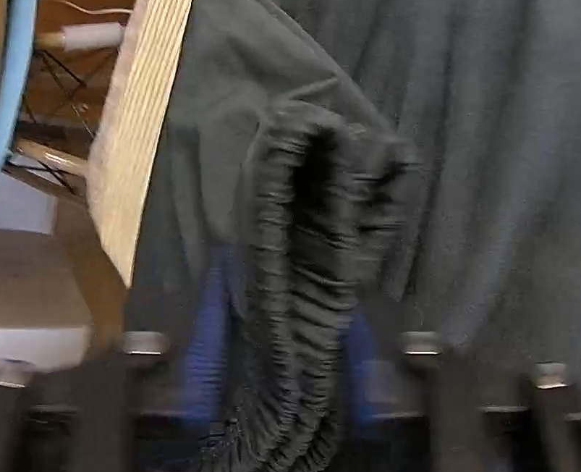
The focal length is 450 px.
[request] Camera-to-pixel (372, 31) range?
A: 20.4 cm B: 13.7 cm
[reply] B
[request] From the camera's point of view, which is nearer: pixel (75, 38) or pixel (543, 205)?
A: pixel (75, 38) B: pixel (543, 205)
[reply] B
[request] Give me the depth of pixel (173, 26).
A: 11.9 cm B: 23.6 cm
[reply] B
